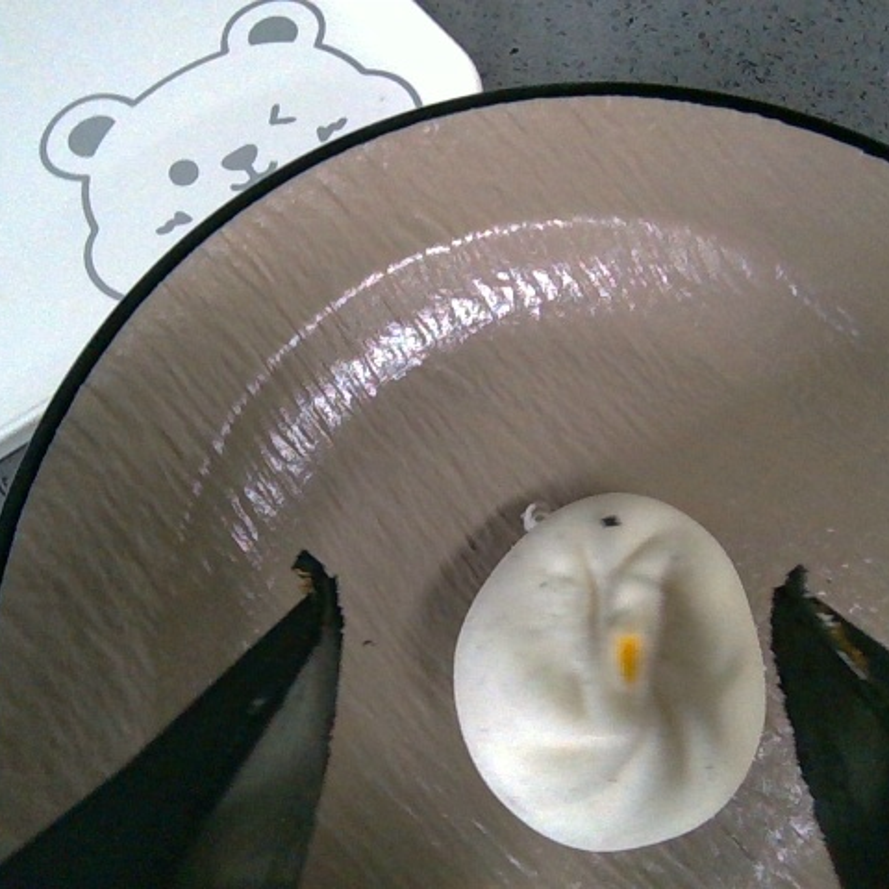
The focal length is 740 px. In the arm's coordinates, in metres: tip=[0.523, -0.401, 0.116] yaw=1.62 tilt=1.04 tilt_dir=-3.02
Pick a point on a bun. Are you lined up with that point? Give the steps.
Bun: pixel (612, 673)
Where the gripper would land if lowered vertically: (550, 654)
Gap right in the picture ~ 0.010 m
Gap up in the picture ~ -0.003 m
Picture right, in the arm's axes = (cos(yaw), sin(yaw)) = (cos(1.62), sin(1.62)) = (-0.049, 0.999)
Picture up, in the arm's axes = (-sin(yaw), cos(yaw)) = (-0.999, -0.049)
Move = gap right * picture right + gap up * picture up = 0.010 * (-0.049, 0.999) + (-0.003) * (-0.999, -0.049) = (0.003, 0.010) m
Target = tip + move = (0.523, -0.401) + (0.003, 0.010) = (0.526, -0.391) m
Length of the move = sqrt(0.003**2 + 0.010**2) = 0.010 m
Lined up (within 0.02 m)? 0.010 < 0.02, so yes
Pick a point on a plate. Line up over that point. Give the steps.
Plate: pixel (632, 315)
Where the gripper would land if lowered vertically: (550, 654)
Gap right in the picture ~ 0.021 m
Gap up in the picture ~ 0.079 m
Picture right, in the arm's axes = (cos(yaw), sin(yaw)) = (cos(1.62), sin(1.62)) = (-0.049, 0.999)
Picture up, in the arm's axes = (-sin(yaw), cos(yaw)) = (-0.999, -0.049)
Move = gap right * picture right + gap up * picture up = 0.021 * (-0.049, 0.999) + 0.079 * (-0.999, -0.049) = (-0.080, 0.017) m
Target = tip + move = (0.523, -0.401) + (-0.080, 0.017) = (0.443, -0.384) m
Length of the move = sqrt((-0.080)**2 + 0.017**2) = 0.082 m
Lined up before moving (within 0.02 m)? 0.082 >= 0.02, so no
